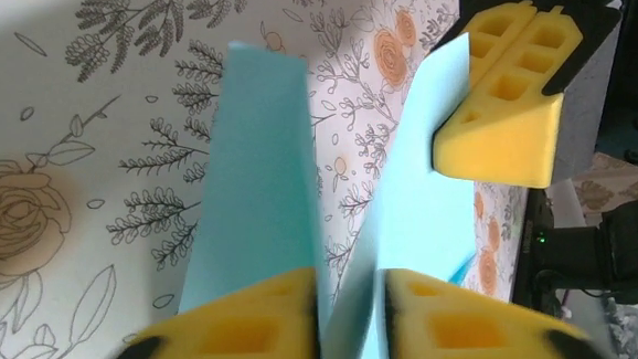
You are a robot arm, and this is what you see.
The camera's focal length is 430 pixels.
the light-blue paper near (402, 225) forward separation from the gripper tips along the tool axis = 28 millimeters
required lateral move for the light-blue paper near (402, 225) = right
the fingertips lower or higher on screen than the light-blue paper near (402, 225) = lower
